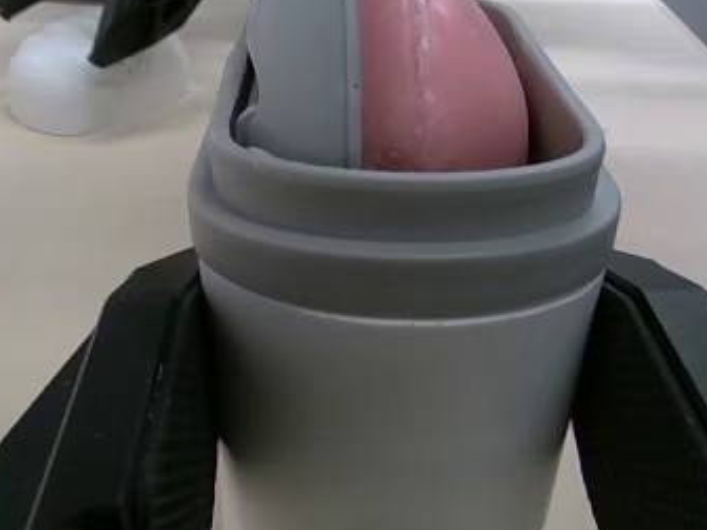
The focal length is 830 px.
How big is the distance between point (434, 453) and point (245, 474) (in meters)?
0.022

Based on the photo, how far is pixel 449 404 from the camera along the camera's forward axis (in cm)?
7.5

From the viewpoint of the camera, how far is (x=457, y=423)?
77mm

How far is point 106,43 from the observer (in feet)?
0.855

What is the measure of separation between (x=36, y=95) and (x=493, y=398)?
0.243 m

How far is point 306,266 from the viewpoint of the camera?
6.9 centimetres

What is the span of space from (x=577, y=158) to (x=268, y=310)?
0.029 metres

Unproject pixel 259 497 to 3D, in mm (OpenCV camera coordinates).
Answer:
(-10, 25, 89)

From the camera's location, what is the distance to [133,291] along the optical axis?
80mm

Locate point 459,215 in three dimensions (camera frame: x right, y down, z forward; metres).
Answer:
(0.008, -0.004, 0.067)

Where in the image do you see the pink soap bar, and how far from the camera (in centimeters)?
[428, 66], 7.7 centimeters

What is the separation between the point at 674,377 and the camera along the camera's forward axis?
72 millimetres

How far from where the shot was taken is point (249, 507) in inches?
3.61

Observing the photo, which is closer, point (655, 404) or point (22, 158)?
point (655, 404)

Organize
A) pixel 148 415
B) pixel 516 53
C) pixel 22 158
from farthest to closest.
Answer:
pixel 22 158
pixel 516 53
pixel 148 415

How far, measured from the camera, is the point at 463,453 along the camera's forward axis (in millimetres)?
80
